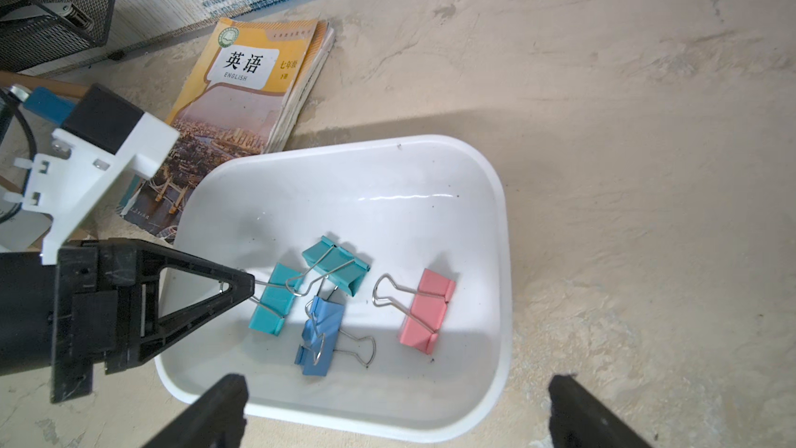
> Whether the blue clip near (268, 317) is to the gripper's right. Answer yes or no.
no
> How far is the fingertip position from the book near (234, 113) (inches)?
13.8 inches
> Along the direction of approach, how far does the blue clip near (268, 317) lie ahead of the tips (inches)?
5.5 inches
